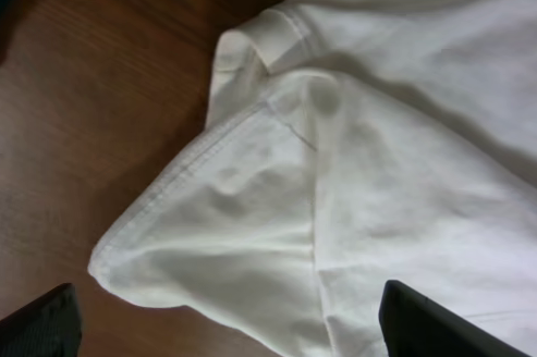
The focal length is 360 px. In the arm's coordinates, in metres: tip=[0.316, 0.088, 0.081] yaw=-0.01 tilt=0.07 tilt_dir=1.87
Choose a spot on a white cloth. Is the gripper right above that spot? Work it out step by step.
White cloth: pixel (395, 91)
Going straight down, the gripper lands at: (235, 174)
Offset right in the image ≈ 0.073 m
Offset up in the image ≈ 0.042 m
Image right, in the arm's axes = (cos(yaw), sin(yaw)) = (cos(-0.01), sin(-0.01)) = (1.000, -0.010)
Image up, in the arm's axes = (-sin(yaw), cos(yaw)) = (0.010, 1.000)
Move = offset right * image right + offset up * image up = 0.073 * (1.000, -0.010) + 0.042 * (0.010, 1.000) = (0.073, 0.041) m
Target = tip + move = (0.316, 0.088) + (0.073, 0.041) = (0.389, 0.129) m
Distance to move = sqrt(0.073^2 + 0.041^2) = 0.084 m
Lined up (within 0.02 m)? 0.084 >= 0.02, so no
